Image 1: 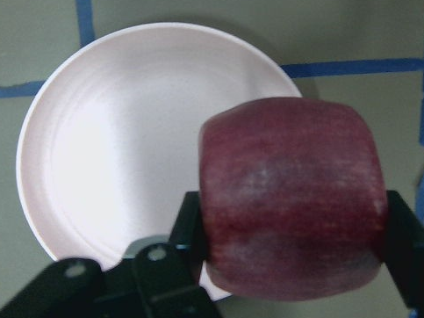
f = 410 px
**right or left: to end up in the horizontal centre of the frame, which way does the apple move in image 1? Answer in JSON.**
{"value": "left"}

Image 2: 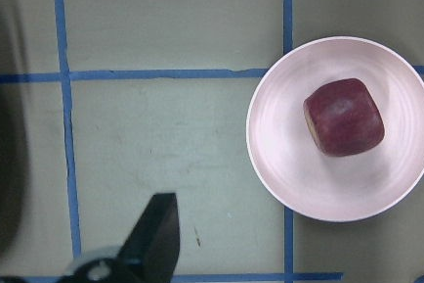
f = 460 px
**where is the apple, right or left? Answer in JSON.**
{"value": "right"}

